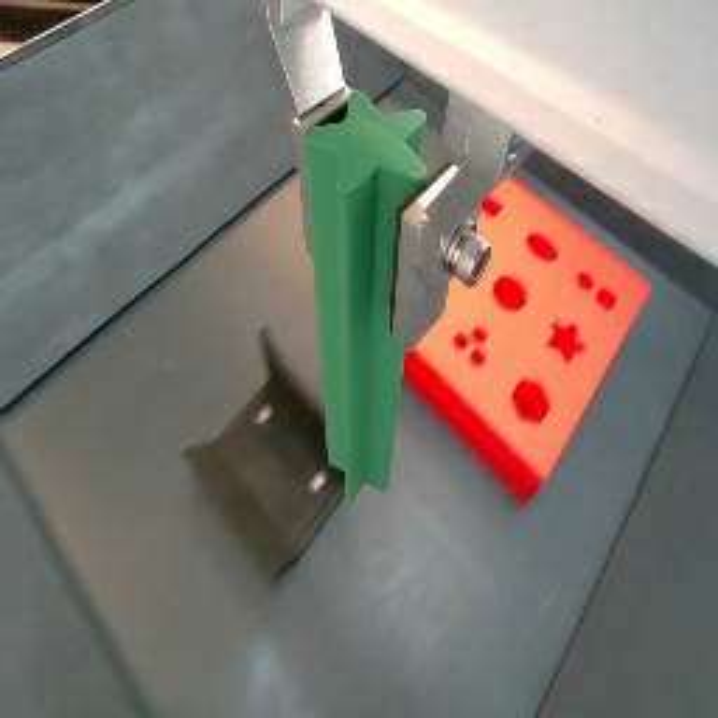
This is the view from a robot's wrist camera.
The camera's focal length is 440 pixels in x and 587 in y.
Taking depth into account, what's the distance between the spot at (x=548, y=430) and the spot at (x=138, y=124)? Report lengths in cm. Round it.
Just about 50 cm.
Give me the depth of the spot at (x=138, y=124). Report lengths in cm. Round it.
49 cm from the camera.
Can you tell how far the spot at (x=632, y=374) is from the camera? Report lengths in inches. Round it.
Maybe 19 in.
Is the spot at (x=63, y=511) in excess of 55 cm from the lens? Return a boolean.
False
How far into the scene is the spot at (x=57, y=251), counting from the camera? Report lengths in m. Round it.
Roughly 0.46 m.
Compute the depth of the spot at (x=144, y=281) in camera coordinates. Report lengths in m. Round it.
Maybe 0.50 m.
